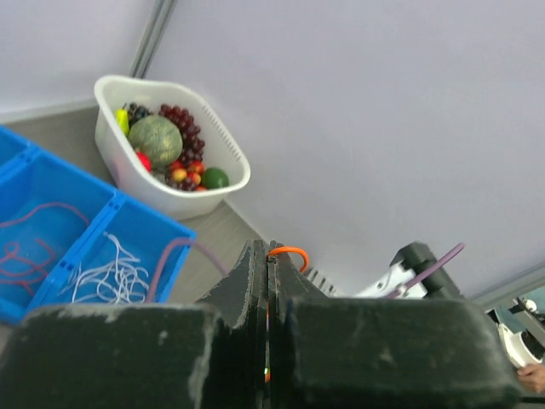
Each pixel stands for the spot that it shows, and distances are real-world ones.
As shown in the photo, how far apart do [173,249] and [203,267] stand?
0.356 ft

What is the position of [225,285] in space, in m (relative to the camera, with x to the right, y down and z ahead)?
(-0.013, 0.022, 0.092)

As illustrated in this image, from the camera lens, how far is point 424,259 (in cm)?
42.1

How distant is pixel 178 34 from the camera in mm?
826

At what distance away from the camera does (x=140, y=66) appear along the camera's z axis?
35.20 inches

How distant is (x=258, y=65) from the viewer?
770mm

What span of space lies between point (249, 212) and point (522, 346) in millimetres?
1081

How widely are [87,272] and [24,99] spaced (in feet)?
1.400

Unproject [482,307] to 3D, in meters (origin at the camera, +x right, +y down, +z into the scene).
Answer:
(0.449, 0.216, 0.710)

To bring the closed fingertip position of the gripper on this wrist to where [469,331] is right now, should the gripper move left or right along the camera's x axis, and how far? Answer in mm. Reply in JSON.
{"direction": "right", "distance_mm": 23}

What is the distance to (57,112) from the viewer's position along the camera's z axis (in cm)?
76.5

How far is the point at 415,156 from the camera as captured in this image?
0.702 m

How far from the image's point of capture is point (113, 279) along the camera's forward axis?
1.963 ft

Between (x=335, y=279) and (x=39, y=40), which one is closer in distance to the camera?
(x=39, y=40)

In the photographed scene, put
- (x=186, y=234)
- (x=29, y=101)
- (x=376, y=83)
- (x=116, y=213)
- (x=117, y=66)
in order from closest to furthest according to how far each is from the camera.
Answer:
1. (x=116, y=213)
2. (x=186, y=234)
3. (x=376, y=83)
4. (x=29, y=101)
5. (x=117, y=66)

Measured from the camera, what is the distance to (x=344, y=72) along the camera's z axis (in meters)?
0.695

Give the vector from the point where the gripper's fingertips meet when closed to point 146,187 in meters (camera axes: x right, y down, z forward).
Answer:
(-0.234, -0.054, 0.476)

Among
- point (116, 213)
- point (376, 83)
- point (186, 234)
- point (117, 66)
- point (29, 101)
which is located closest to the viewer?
point (116, 213)

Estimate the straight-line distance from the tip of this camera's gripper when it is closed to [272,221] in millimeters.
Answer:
783

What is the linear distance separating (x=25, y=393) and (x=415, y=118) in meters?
0.739

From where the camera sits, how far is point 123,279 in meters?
0.601

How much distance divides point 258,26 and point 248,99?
0.161 metres

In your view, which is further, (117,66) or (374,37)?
(117,66)

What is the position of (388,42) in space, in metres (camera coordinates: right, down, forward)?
(0.222, -0.316, 0.639)

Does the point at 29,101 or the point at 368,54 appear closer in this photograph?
the point at 368,54

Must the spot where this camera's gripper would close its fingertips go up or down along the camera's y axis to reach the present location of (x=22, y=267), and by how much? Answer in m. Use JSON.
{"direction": "down", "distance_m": 0.080}

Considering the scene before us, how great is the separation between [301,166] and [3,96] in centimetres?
64.8
